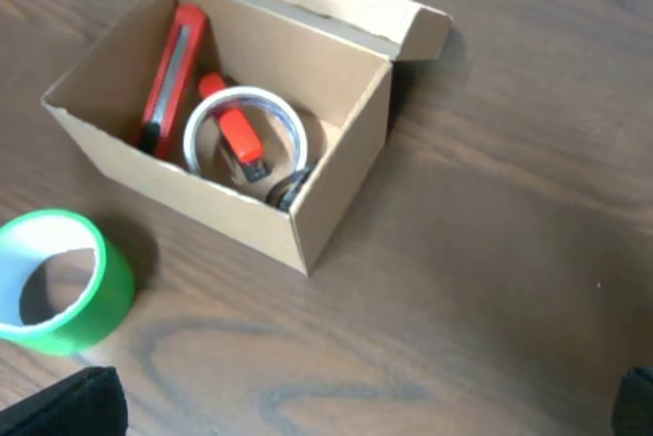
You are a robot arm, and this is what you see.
### If the hand sits mid-frame, which side of it, left or right, has less room to spare because of the green roll?
a) right b) left
b

### If this photo were placed immediately to the left of another photo, would the green roll be closer to the join than to this photo's outer edge?
a) yes b) no
b

